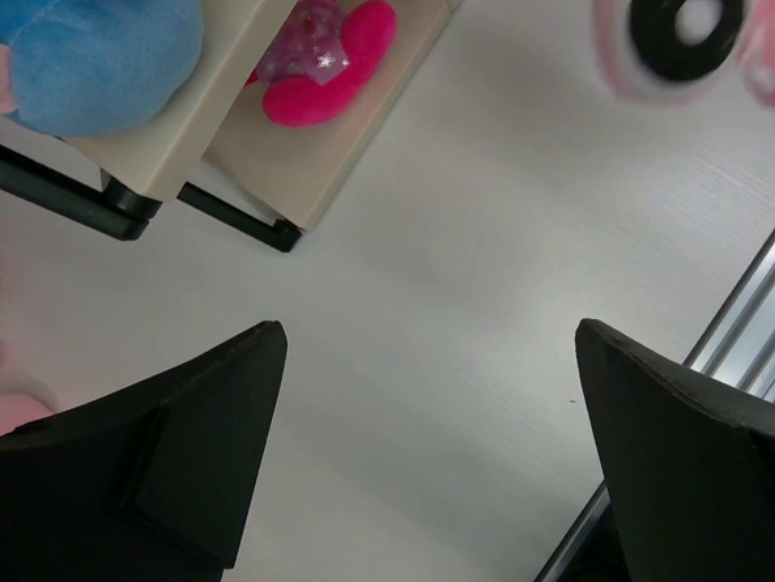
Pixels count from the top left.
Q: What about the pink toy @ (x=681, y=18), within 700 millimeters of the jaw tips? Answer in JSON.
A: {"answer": true}
